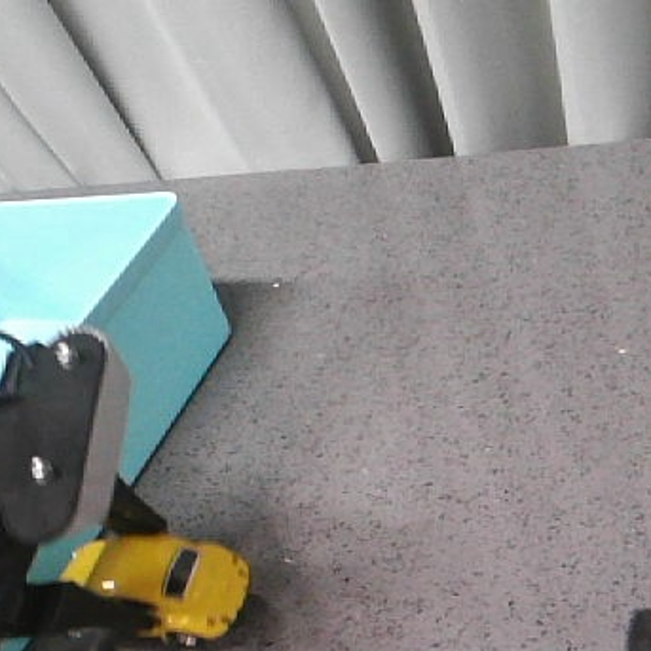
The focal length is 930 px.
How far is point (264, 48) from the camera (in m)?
0.676
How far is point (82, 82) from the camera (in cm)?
75.0
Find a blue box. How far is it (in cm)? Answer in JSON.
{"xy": [116, 274], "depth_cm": 51.4}
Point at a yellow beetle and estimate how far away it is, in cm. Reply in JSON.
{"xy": [196, 583], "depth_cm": 42.5}
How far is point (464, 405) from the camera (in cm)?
50.8
